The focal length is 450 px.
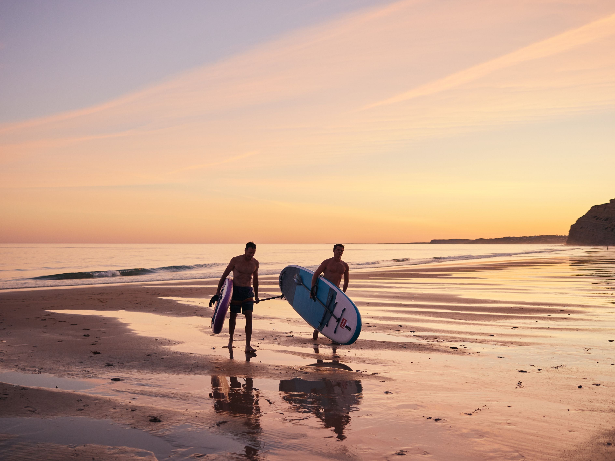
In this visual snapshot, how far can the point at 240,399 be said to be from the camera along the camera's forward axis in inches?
193

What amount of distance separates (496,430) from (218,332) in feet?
18.4

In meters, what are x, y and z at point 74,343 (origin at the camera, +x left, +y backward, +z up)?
(4.08, -7.87, -1.99)

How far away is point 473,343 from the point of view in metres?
7.70

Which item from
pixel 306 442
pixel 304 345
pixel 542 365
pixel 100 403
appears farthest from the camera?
pixel 304 345

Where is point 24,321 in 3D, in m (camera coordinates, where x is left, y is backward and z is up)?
(6.39, -10.16, -2.07)

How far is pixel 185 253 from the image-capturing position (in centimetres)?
7417

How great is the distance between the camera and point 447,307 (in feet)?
40.2

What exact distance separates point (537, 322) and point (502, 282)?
1055cm

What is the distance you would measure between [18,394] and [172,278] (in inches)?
831

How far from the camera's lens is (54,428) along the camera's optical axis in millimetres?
4079

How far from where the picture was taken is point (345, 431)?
13.3 feet

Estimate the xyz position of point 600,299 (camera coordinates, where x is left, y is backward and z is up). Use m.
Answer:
(-8.25, -12.74, -1.94)

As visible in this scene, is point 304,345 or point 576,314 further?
point 576,314

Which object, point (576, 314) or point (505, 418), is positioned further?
point (576, 314)

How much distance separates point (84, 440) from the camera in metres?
3.83

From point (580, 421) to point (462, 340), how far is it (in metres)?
3.84

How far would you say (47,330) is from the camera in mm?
9093

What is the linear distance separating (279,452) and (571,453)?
2.27 m

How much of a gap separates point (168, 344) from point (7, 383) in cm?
270

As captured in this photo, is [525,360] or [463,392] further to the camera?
[525,360]

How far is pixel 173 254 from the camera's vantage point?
70108 millimetres

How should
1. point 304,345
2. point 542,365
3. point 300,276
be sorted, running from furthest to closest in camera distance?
point 300,276, point 304,345, point 542,365
